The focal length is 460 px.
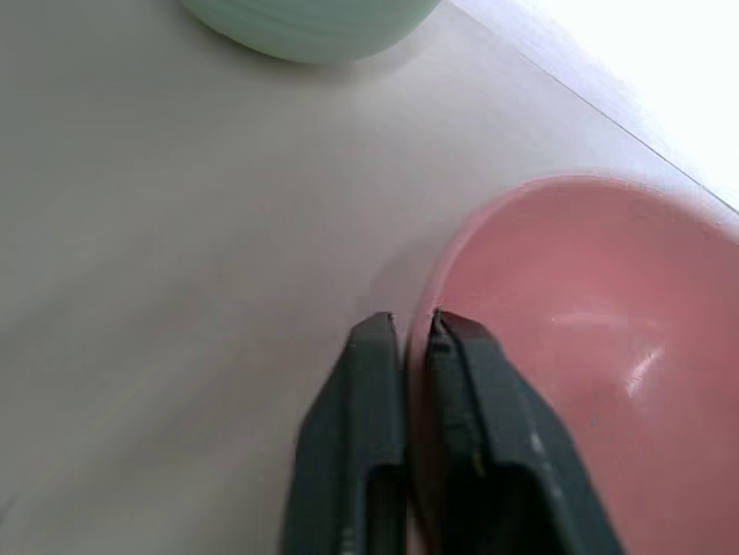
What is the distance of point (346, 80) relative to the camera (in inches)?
6.68

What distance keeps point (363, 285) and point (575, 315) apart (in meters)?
0.062

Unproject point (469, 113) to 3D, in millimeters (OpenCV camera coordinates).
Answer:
(44, -67, 187)

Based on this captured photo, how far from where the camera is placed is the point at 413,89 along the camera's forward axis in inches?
7.12

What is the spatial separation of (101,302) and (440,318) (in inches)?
3.21

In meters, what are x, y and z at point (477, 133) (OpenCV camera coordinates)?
(0.046, -0.058, 0.183)

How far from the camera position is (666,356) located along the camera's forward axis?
132 mm

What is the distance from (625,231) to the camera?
118 millimetres

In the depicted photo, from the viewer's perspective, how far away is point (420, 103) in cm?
17.9

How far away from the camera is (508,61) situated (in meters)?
0.211

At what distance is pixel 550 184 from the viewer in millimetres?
102

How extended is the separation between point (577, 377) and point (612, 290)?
0.087 ft

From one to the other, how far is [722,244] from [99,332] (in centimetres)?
15.9

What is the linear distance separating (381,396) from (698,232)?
0.342 feet

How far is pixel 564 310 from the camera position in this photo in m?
0.130

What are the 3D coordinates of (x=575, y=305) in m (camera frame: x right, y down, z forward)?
(0.061, 0.008, 0.130)

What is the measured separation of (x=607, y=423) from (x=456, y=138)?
0.371 feet

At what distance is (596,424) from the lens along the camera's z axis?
126 mm
